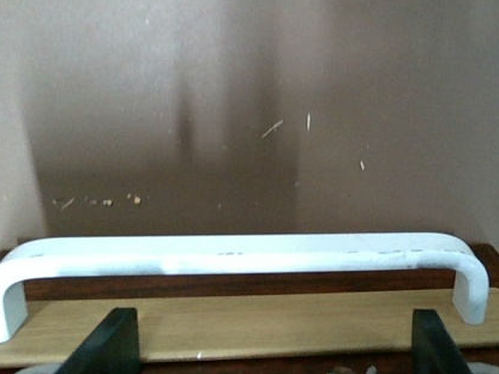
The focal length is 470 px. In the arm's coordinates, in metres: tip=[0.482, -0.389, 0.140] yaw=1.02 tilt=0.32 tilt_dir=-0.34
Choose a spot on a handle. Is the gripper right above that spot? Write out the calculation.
Handle: at (293, 252)
Going straight down, the gripper lands at: (273, 154)
Gap right in the image ≈ 0.008 m
Gap up in the image ≈ 0.020 m (measured parallel to the ground, though from here the point appears below the landing spot)
Image right, in the arm's axes = (cos(yaw), sin(yaw)) = (cos(1.02), sin(1.02)) = (0.523, 0.852)
Image up, in the arm's axes = (-sin(yaw), cos(yaw)) = (-0.852, 0.523)
Move = gap right · image right + gap up · image up = 0.008 · (0.523, 0.852) + 0.020 · (-0.852, 0.523) = (-0.013, 0.017) m
Target = tip + move = (0.482, -0.389) + (-0.013, 0.017) = (0.469, -0.372) m
Distance to move = √((-0.013)² + 0.017²) = 0.021 m
Lined up (within 0.02 m)? 0.021 ≥ 0.02, so no
